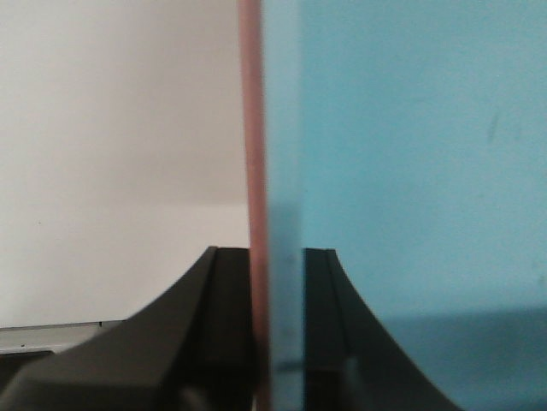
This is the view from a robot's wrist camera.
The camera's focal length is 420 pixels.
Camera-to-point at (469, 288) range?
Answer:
7.7 inches
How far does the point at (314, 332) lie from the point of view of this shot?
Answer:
3.0 inches
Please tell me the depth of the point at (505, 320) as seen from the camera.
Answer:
7.8 inches
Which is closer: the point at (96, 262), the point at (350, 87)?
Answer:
the point at (350, 87)
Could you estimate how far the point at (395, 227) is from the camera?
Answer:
7.7 inches
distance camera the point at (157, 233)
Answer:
11.4 inches
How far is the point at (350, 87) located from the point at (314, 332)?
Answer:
5.1 inches
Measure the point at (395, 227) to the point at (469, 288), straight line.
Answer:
1.7 inches
